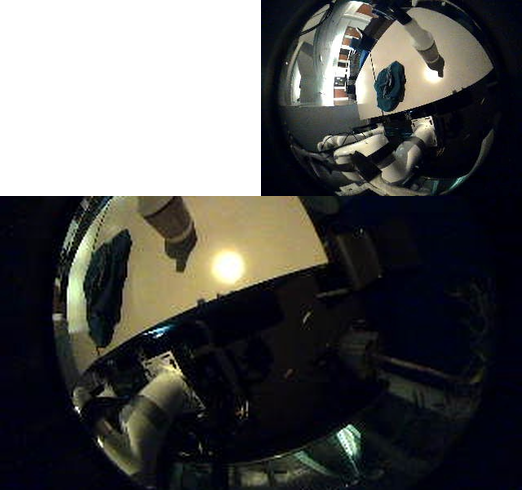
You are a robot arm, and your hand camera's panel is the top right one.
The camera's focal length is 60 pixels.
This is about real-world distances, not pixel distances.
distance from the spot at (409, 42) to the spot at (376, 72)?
40.3 cm
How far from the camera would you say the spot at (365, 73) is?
82.3 cm
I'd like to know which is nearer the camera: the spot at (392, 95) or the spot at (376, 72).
The spot at (392, 95)
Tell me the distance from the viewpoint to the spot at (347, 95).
465.5 cm
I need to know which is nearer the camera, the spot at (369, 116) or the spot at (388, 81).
The spot at (388, 81)
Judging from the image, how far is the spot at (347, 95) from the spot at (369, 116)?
532.1 cm
